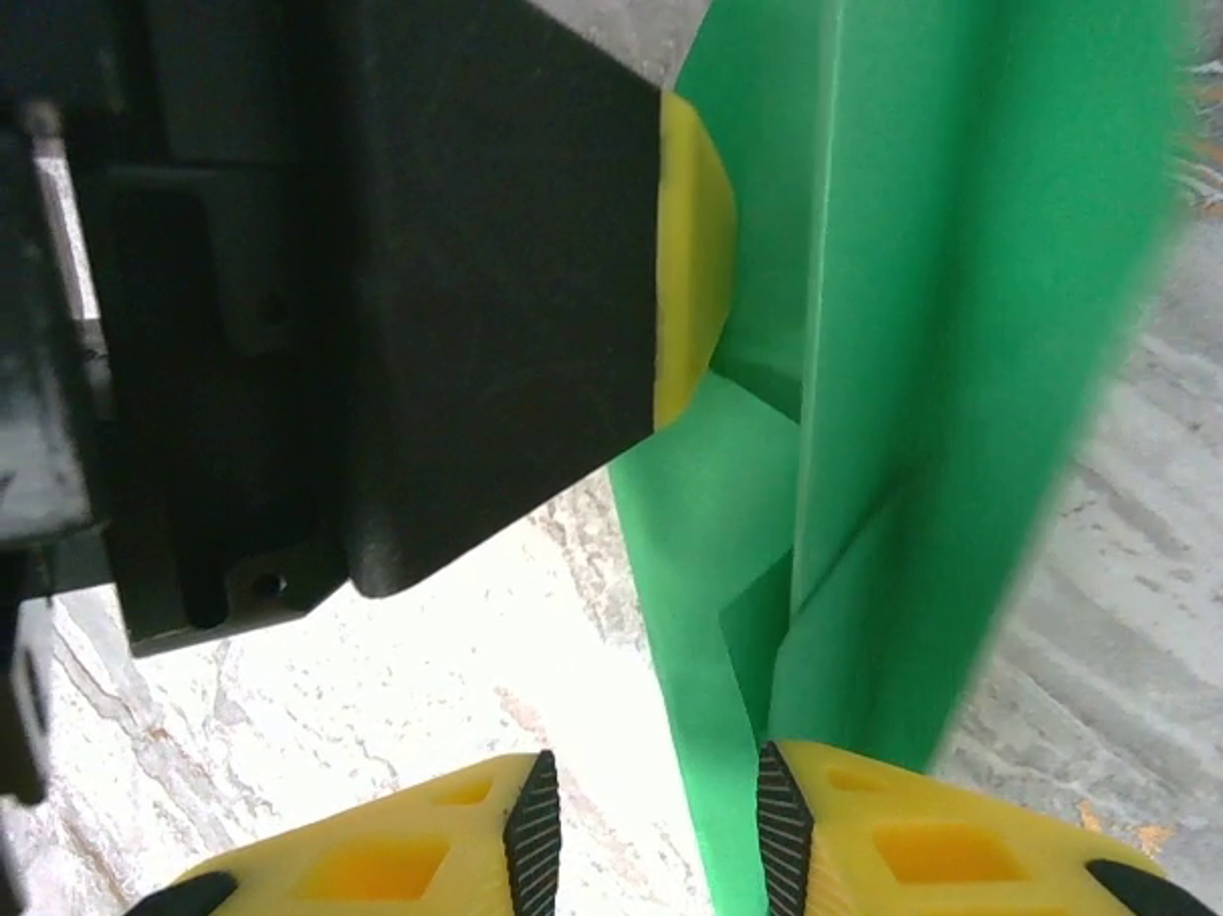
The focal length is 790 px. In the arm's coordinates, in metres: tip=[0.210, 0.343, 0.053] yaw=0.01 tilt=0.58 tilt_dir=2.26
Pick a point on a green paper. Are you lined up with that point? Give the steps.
Green paper: pixel (949, 162)
Going straight down, the gripper lands at: (727, 716)
Error right in the image ≈ 0.033 m
Error up in the image ≈ 0.077 m
Image right, in the arm's axes = (cos(yaw), sin(yaw)) = (cos(0.01), sin(0.01)) = (1.000, 0.010)
Image up, in the arm's axes = (-sin(yaw), cos(yaw)) = (-0.010, 1.000)
Move = error right × image right + error up × image up = 0.033 × (1.000, 0.010) + 0.077 × (-0.010, 1.000) = (0.032, 0.077) m
Goal = tip + move = (0.210, 0.343) + (0.032, 0.077) = (0.242, 0.420) m
Length of the move = √(0.032² + 0.077²) = 0.083 m
Lined up (within 0.02 m)? 0.083 ≥ 0.02, so no
